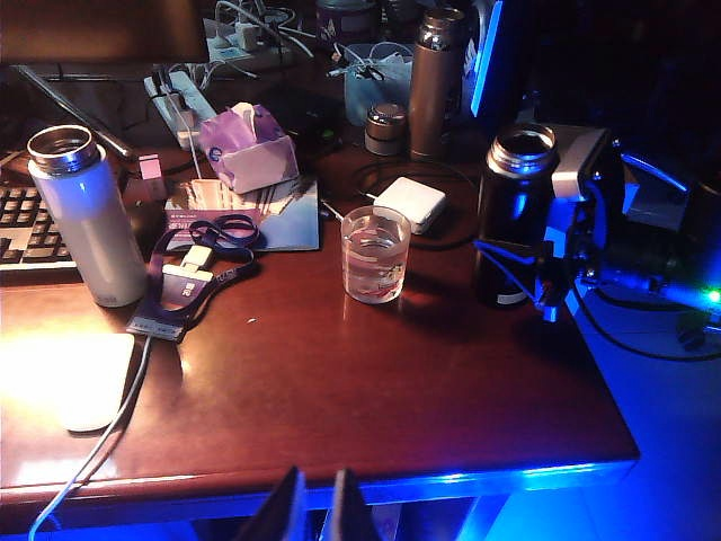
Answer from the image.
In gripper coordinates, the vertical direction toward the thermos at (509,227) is down.
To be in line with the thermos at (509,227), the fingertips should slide 13.3 cm to the right.
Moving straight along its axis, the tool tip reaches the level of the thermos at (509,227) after 36.3 cm.
